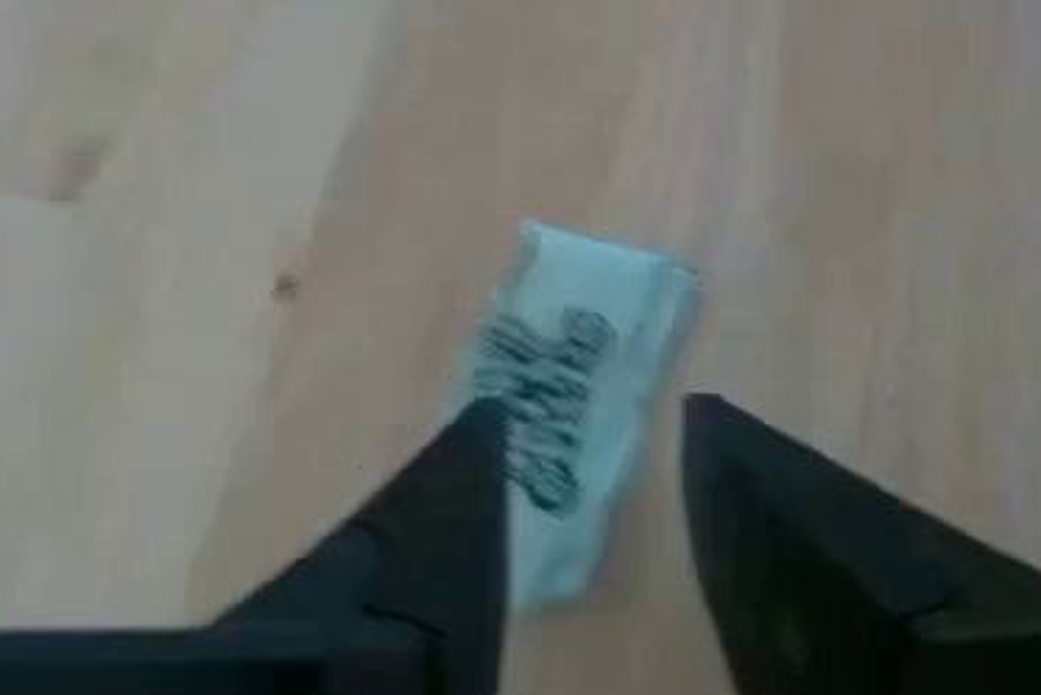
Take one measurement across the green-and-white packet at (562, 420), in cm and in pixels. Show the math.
Actual span ≈ 3.1 cm
Opposite edges: (454, 380), (637, 448)
Span in pixels = √((637 − 454)² + (448 − 380)²) = 195 px
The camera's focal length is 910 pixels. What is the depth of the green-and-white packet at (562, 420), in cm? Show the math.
Depth = focal length × actual span / span in pixels = 910 × 3.1 / 195 = 14.5 cm
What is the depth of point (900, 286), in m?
0.139
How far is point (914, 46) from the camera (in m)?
0.151
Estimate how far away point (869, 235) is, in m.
0.142
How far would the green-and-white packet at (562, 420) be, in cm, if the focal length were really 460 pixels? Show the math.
Depth = focal length × actual span / span in pixels = 460 × 3.1 / 195 = 7.3 cm
